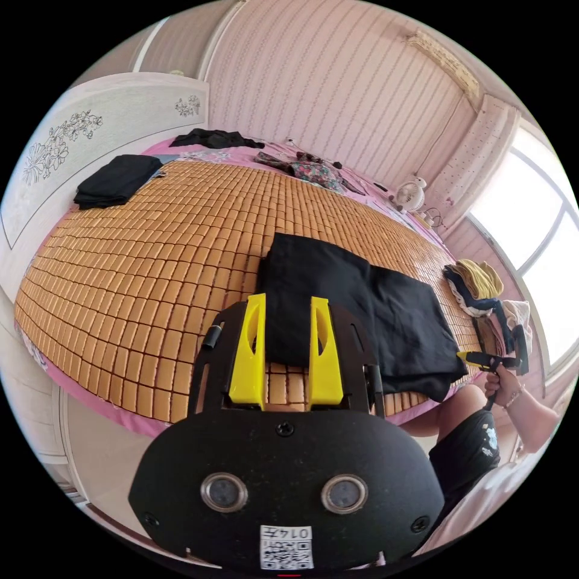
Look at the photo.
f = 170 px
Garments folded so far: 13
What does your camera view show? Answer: A gripper with yellow fingers is held over a bed covered with a tan tiled mat, where dark clothes are laid out and a person sits at the right side.
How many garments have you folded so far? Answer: I have folded 13 garments so far.
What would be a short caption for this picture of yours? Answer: Folding dark clothes on a bed
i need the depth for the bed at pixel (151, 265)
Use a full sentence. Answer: Seen from the camera, the bed at pixel (151, 265) lies at a depth of 23.1 centimeters.
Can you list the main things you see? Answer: Bed, tiled mat, dark clothes, fan, window, person, gripper
